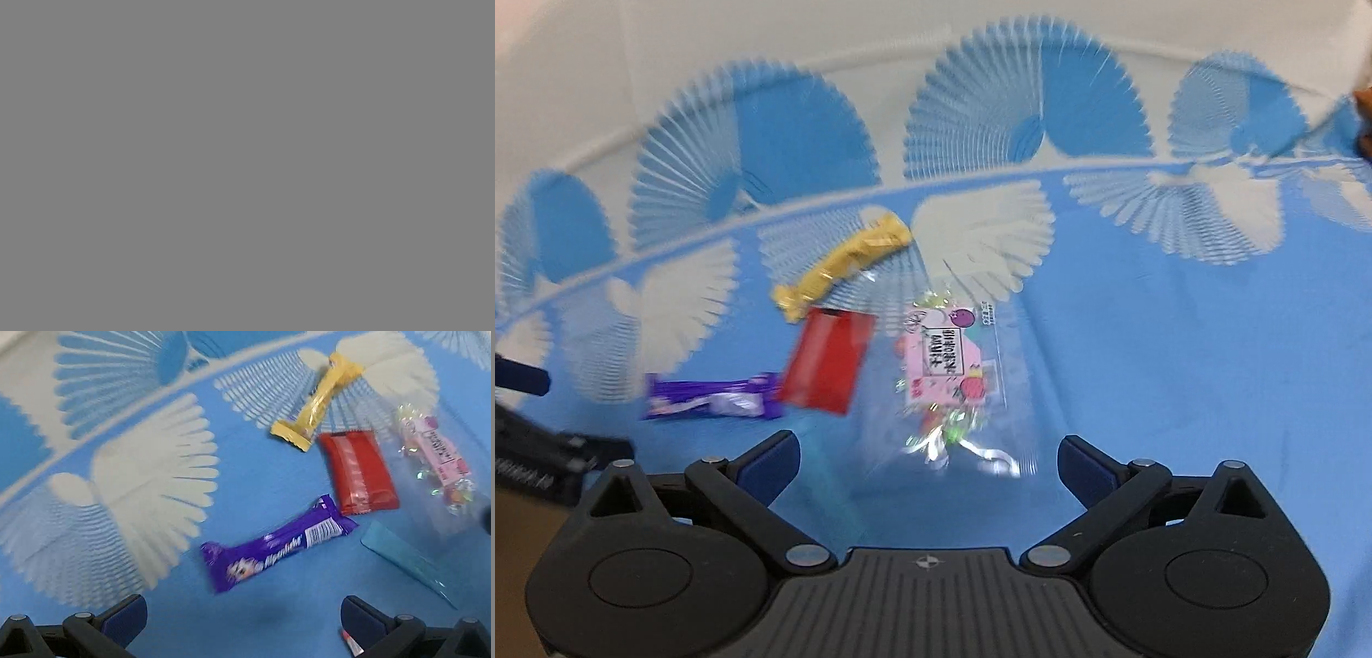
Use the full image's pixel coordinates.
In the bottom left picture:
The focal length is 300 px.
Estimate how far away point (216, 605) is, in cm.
25.8
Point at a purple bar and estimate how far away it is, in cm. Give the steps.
Location: (275, 544)
Endpoints: (207, 571), (340, 512)
Span in pixels = √((340 − 207)² + (571 − 512)²) = 145 px
Actual span ≈ 13.3 cm
Depth = focal length × actual span ÷ span in pixels = 300 × 13.3 ÷ 145 = 27.5 cm
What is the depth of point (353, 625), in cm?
12.1
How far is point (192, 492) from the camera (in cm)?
29.2
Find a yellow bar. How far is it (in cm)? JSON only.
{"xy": [319, 404], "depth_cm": 29.8}
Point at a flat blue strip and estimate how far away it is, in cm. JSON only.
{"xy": [403, 557], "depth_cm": 24.4}
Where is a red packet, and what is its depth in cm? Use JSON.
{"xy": [361, 473], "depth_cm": 27.1}
